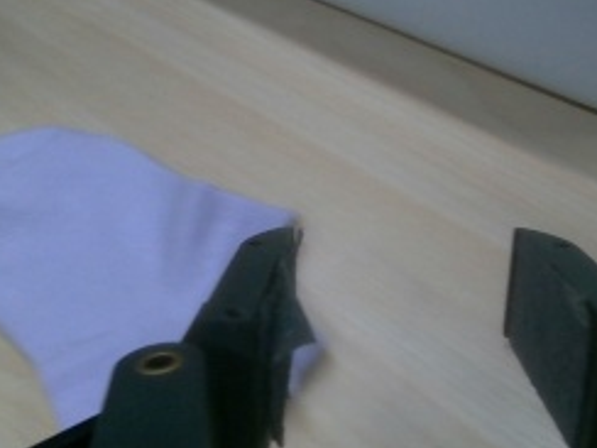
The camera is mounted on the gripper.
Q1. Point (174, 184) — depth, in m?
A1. 0.218m

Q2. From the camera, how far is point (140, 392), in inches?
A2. 2.5in

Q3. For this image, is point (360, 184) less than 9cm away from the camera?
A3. no

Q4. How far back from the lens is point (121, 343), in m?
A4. 0.179m

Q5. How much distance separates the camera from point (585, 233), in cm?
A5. 16.8cm

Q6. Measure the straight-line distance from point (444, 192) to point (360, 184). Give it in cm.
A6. 3.1cm

